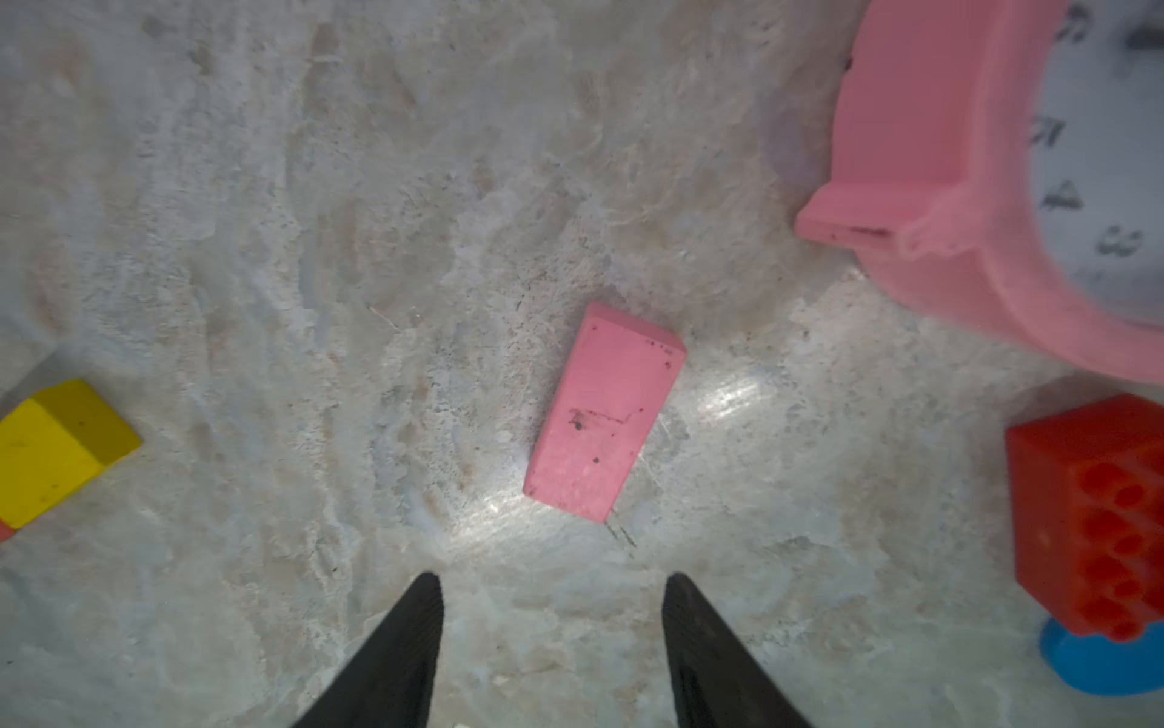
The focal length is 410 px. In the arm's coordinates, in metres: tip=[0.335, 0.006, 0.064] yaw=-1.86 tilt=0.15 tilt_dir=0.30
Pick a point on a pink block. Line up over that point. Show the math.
Pink block: pixel (628, 357)
Spot straight below the gripper: (569, 486)
Gap right in the image ≈ 0.017 m
Gap up in the image ≈ 0.042 m
Image right, in the arm's axes = (cos(yaw), sin(yaw)) = (cos(-1.86), sin(-1.86)) = (-0.285, -0.958)
Image up, in the arm's axes = (-sin(yaw), cos(yaw)) = (0.958, -0.285)
Move = gap right × image right + gap up × image up = 0.017 × (-0.285, -0.958) + 0.042 × (0.958, -0.285) = (0.035, -0.028) m
Target = tip + move = (0.335, 0.006) + (0.035, -0.028) = (0.370, -0.022) m
Length of the move = √(0.035² + (-0.028)²) = 0.045 m
Lined up to begin with (within 0.02 m)? 0.045 ≥ 0.02, so no
